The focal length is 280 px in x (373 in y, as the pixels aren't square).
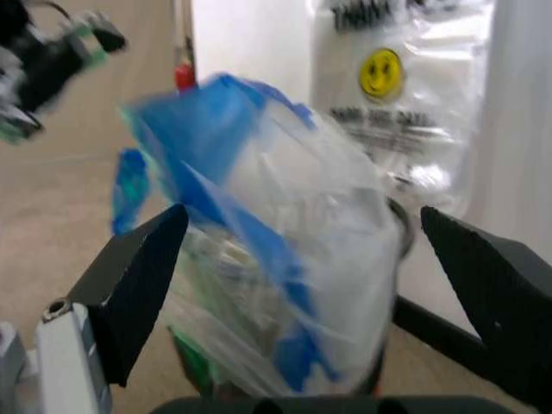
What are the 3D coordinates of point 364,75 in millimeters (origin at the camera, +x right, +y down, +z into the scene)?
(174, -192, 531)

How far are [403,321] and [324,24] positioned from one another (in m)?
0.465

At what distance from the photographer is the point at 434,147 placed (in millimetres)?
416

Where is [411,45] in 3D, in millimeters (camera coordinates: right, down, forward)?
(215, -192, 430)

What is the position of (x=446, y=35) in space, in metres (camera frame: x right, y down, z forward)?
(0.241, -0.182, 0.384)

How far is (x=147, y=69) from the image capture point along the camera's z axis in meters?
2.117

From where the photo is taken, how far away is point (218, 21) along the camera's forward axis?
894 millimetres

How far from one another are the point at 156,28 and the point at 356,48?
202.8 centimetres

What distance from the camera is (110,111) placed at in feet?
6.672

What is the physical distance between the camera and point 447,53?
0.385m

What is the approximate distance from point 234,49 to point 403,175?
0.608 m

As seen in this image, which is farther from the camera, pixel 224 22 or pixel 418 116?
pixel 224 22

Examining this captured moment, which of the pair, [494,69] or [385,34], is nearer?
[494,69]

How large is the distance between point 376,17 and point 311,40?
117mm

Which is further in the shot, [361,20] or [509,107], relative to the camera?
[361,20]

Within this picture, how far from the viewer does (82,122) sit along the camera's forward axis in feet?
6.334

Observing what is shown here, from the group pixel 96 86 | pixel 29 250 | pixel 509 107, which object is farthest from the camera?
pixel 96 86

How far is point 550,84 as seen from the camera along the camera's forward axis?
0.356 m

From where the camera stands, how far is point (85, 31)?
0.323 metres

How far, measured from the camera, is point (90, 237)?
933 mm

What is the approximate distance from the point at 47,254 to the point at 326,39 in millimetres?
913

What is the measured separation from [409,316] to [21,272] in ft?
3.213

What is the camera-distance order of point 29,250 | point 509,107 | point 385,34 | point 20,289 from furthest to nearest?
point 29,250
point 20,289
point 385,34
point 509,107
